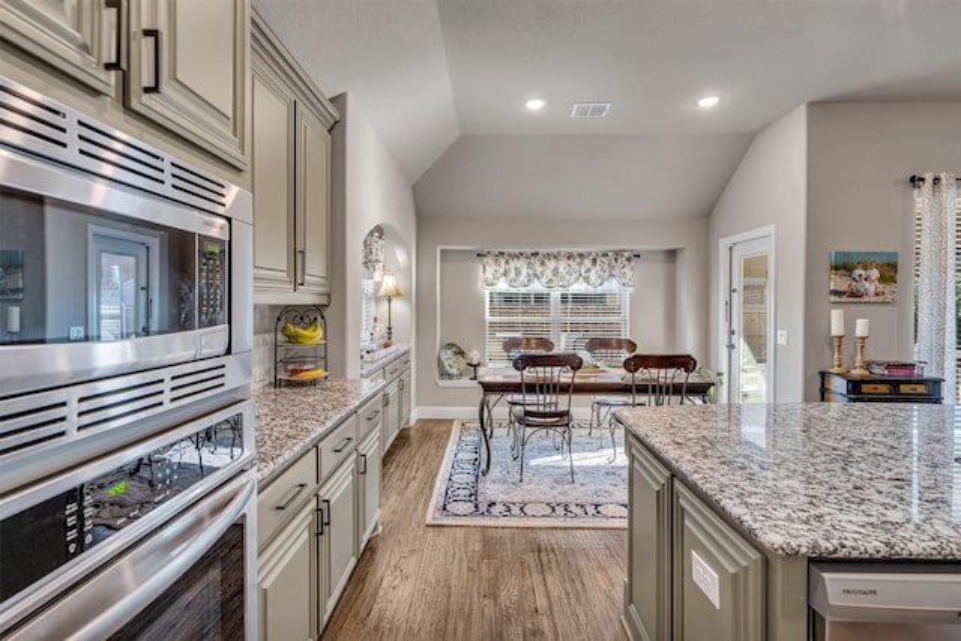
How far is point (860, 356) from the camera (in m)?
3.904
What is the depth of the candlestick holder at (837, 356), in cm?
397.1
